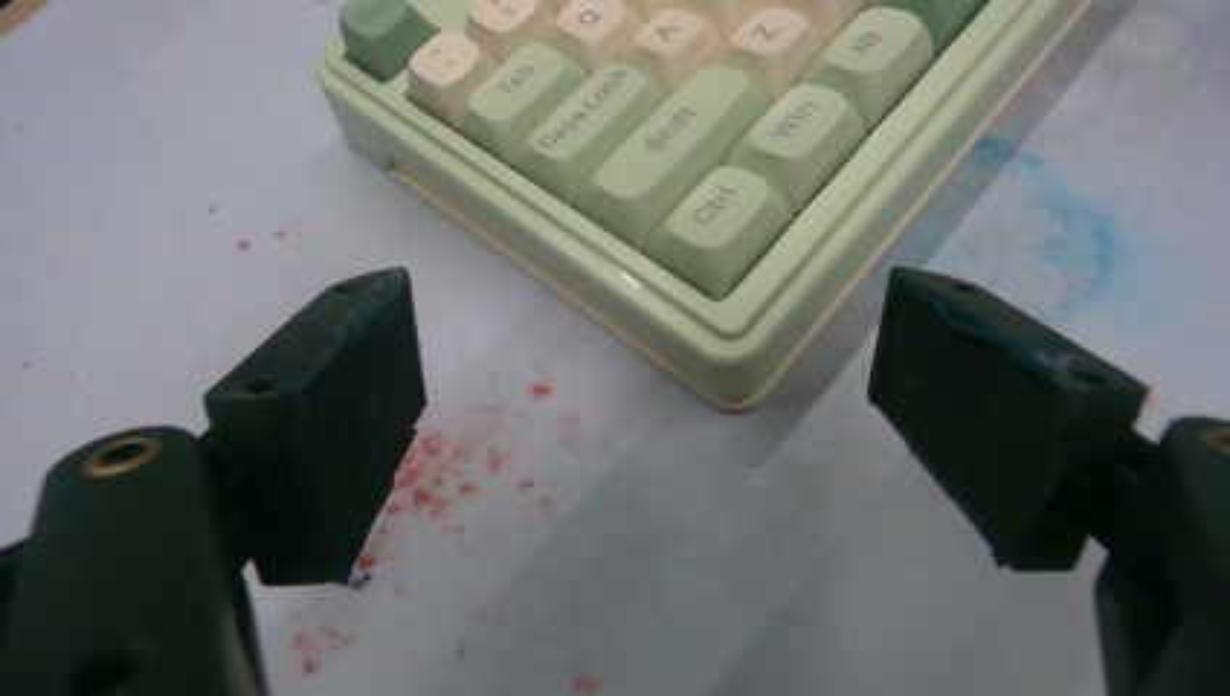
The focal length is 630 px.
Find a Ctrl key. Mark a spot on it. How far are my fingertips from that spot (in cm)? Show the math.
Where the fingertips would meet: pixel (643, 321), depth ≈ 10.8 cm
Ctrl key: pixel (720, 227), depth ≈ 11.0 cm
Forward = object depth - fingertip depth = 11.0 - 10.8 = 0.2 cm
Right of the fingertips ≈ 1.4 cm
Down from the fingertips ≈ -1.7 cm
Straight-line distance = sqrt(forward^2 + right^2 + down^2) = sqrt(0.2^2 + 1.4^2 + (-1.7)^2) = 2.2 cm
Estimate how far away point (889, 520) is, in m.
0.110
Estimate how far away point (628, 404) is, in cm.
13.2
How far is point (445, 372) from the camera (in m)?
0.146
